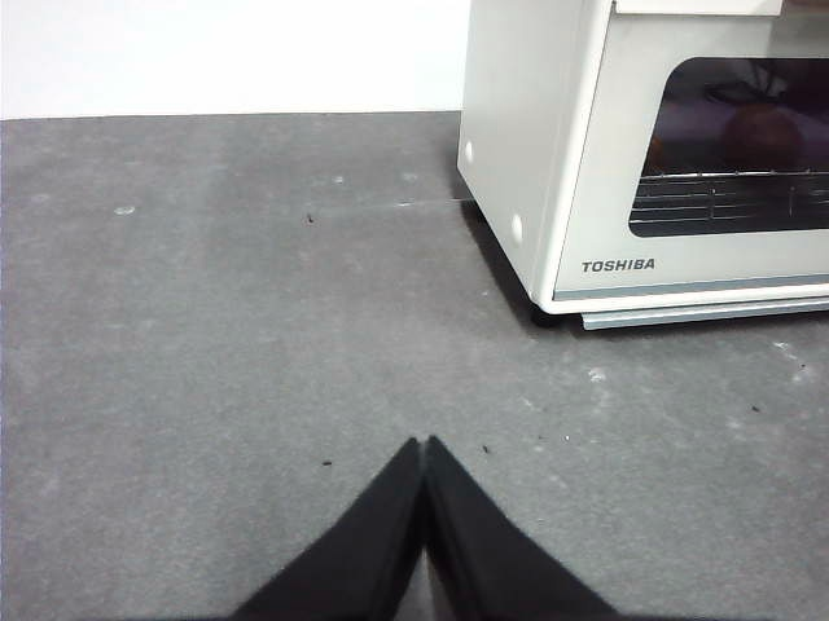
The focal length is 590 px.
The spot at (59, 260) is 0 mm above the table.
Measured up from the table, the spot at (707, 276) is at 45 mm.
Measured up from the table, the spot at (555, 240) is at 74 mm.
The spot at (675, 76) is 154 mm above the table.
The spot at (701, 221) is 79 mm above the table.
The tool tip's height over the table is 119 mm.
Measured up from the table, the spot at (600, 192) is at 101 mm.
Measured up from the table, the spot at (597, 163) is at 116 mm.
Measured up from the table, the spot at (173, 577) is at 0 mm.
